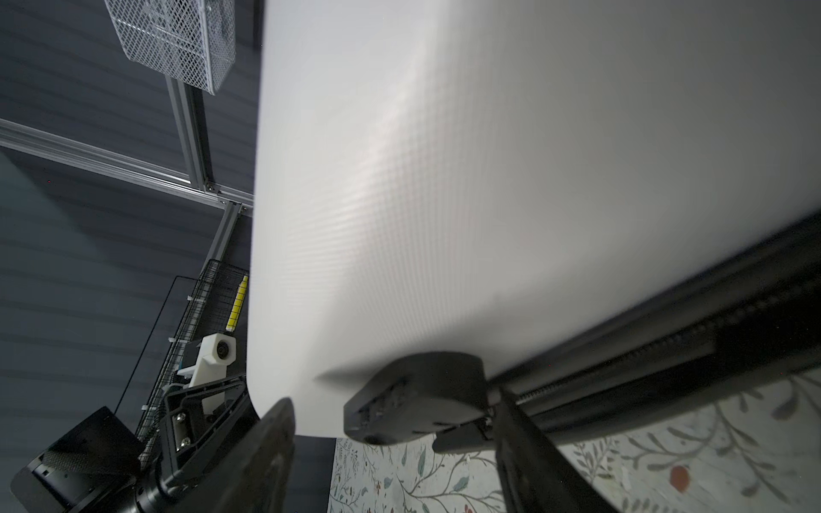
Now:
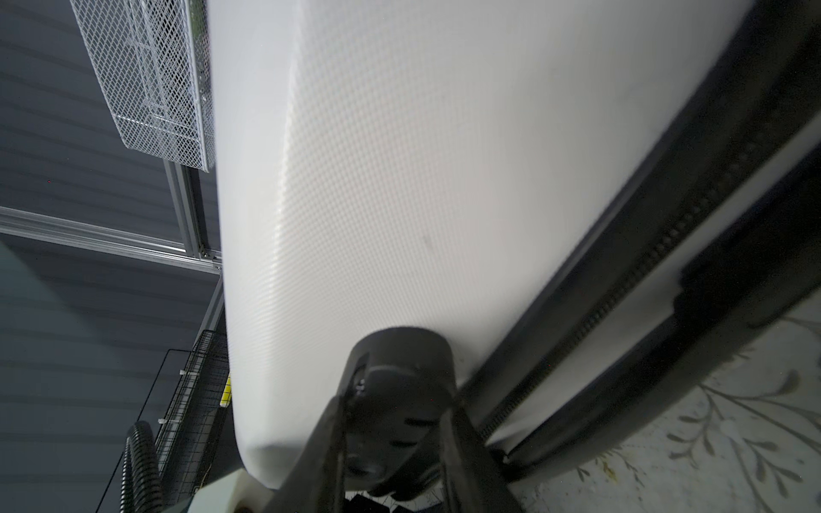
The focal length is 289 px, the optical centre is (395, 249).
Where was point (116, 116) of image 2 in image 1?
[115, 19]
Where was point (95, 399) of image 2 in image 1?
[108, 314]
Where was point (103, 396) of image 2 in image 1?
[115, 313]
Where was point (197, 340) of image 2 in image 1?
[203, 269]
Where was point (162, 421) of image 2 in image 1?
[172, 339]
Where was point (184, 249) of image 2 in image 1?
[188, 180]
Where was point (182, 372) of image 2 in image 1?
[190, 298]
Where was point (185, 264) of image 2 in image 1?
[189, 196]
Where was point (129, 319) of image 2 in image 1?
[137, 244]
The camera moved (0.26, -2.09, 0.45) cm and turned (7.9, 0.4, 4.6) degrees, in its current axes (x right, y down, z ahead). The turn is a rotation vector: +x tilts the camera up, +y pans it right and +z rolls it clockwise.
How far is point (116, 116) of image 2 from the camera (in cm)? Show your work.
Match in image 1: (115, 19)
Lens distortion: small, but non-square pixels can throw off triangulation
Estimated depth ≈ 36.8 cm
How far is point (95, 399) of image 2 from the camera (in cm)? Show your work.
Match in image 1: (108, 314)
Lens distortion: small, but non-square pixels can throw off triangulation
Estimated depth ≈ 57.9 cm
